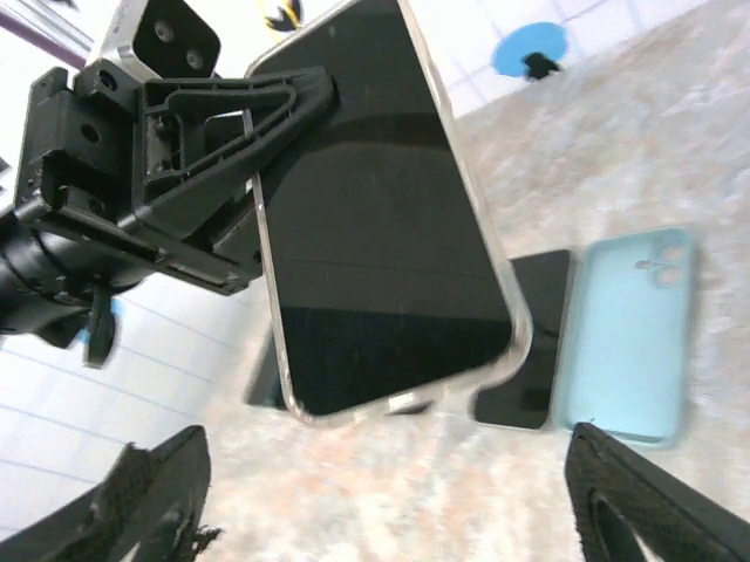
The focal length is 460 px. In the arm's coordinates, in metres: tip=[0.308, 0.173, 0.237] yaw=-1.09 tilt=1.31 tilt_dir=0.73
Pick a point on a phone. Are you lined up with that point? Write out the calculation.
Phone: pixel (375, 223)
Spot straight below the gripper: below the picture
Error right in the picture ~ 0.000 m
Error up in the picture ~ 0.069 m
Picture right, in the arm's axes = (cos(yaw), sin(yaw)) = (cos(-1.09), sin(-1.09)) = (0.462, -0.887)
Picture up, in the arm's axes = (-sin(yaw), cos(yaw)) = (0.887, 0.462)
Move = error right * picture right + error up * picture up = 0.000 * (0.462, -0.887) + 0.069 * (0.887, 0.462) = (0.061, 0.032) m
New position = tip + move = (0.308, 0.173) + (0.061, 0.032) = (0.369, 0.205) m
Length of the move = sqrt(0.061**2 + 0.032**2) = 0.069 m
Lined up (within 0.02 m)? 0.069 >= 0.02, so no
